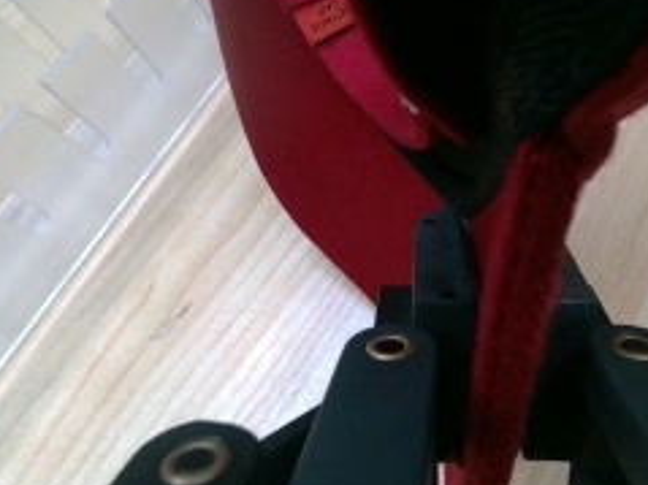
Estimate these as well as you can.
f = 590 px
Find the depth of the point at (543, 98). 5.8 cm
Need to know the nearer one: the point at (226, 120) or the point at (120, 413). The point at (120, 413)
Could you check if the point at (14, 356) is closer to the camera than 10 cm? (Y/N) N
Depth of the point at (280, 453) from the viewer? 6.7 cm
